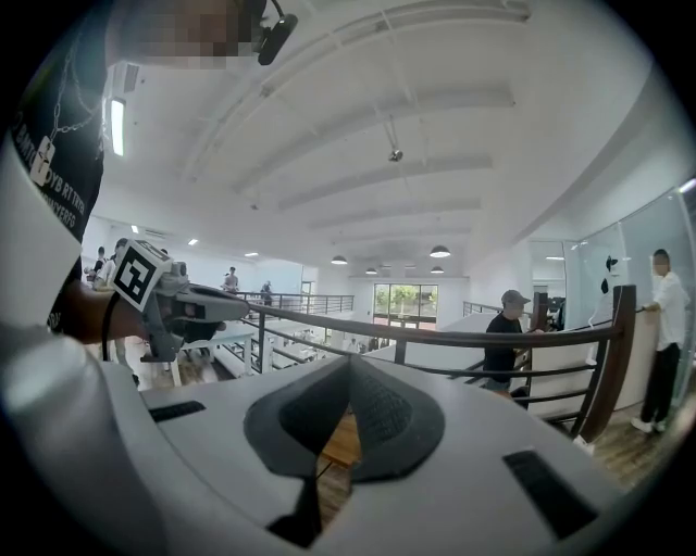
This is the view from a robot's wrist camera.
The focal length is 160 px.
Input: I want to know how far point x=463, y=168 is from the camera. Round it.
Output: Approximately 256 cm.
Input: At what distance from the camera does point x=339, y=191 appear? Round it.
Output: Approximately 389 cm.
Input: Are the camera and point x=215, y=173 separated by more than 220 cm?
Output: Yep.
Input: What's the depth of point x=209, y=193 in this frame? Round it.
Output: Approximately 354 cm.
